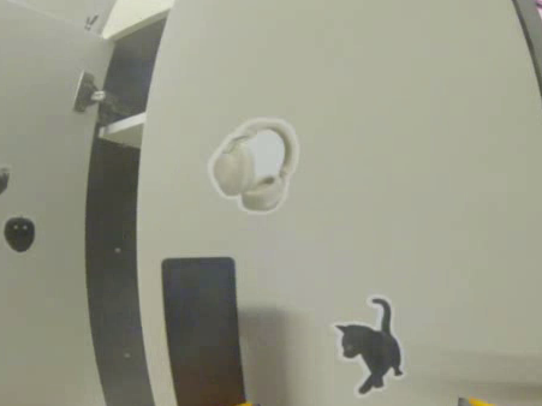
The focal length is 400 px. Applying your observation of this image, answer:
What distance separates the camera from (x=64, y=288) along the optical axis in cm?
39.9

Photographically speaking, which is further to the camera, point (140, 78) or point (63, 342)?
point (140, 78)

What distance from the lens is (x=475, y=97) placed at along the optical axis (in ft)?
0.672

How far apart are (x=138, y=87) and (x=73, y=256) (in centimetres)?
29.4

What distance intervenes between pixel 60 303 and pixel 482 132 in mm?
455

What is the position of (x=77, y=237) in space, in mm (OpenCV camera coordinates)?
(-242, 39, 431)

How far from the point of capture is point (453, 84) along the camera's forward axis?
207 millimetres

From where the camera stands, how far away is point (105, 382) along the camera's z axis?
41.8 centimetres

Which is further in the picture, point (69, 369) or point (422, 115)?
point (69, 369)

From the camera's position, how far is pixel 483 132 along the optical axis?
0.660ft

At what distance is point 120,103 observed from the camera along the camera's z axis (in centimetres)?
50.8

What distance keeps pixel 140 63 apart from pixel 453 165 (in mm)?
519

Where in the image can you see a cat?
(369, 345)

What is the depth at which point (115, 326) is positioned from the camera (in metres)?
0.465

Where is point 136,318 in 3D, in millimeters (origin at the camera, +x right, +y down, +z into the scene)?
(-198, 176, 501)

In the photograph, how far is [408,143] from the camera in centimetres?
20.2

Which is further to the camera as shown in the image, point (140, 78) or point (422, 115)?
point (140, 78)

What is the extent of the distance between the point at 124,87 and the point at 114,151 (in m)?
0.110
